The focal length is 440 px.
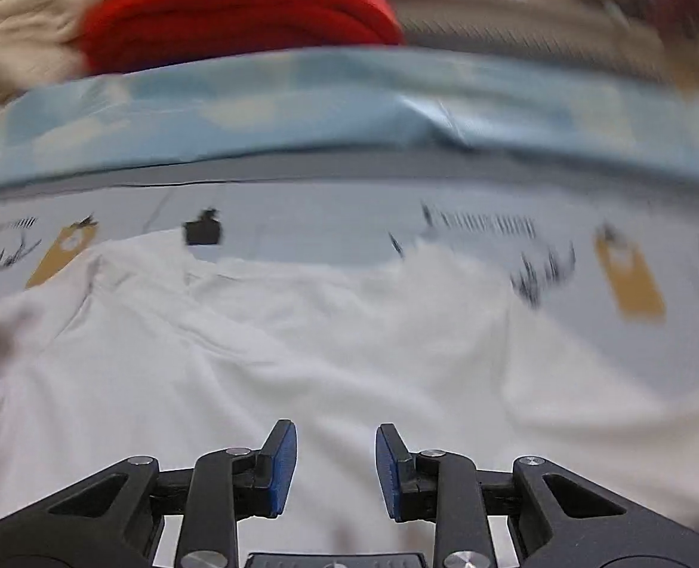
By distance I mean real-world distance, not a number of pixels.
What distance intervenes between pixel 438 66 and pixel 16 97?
88.2 centimetres

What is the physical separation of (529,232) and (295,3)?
525 mm

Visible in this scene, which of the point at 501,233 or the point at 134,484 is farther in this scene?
the point at 501,233

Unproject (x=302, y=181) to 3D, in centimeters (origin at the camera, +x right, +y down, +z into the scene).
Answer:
(-5.7, -12.6, 54.0)

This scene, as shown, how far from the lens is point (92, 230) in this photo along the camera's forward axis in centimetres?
50.2

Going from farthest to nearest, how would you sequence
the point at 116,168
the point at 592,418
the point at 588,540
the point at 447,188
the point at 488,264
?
1. the point at 116,168
2. the point at 447,188
3. the point at 488,264
4. the point at 592,418
5. the point at 588,540

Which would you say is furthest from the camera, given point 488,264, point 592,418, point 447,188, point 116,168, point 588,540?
point 116,168

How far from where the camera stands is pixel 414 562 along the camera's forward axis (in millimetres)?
55

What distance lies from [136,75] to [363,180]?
0.517 m

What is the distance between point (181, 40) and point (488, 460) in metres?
0.775

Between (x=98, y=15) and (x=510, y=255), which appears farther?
(x=98, y=15)

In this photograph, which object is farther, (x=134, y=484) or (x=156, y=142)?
(x=156, y=142)

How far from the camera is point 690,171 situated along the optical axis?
0.552 m

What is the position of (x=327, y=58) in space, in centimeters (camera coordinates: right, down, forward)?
(-3.4, -37.3, 67.3)

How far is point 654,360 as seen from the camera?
13.03 inches

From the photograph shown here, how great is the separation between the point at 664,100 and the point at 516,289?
26.69 inches

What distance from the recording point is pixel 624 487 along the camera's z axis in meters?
0.251

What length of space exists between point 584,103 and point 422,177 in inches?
15.96

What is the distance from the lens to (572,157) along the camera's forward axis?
57.3 cm

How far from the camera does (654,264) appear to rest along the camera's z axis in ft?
1.382

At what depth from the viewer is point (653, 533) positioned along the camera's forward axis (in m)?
0.053

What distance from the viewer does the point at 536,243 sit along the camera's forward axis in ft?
1.454

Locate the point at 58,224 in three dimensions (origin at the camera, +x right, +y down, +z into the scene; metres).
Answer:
(-0.398, -0.092, 0.519)
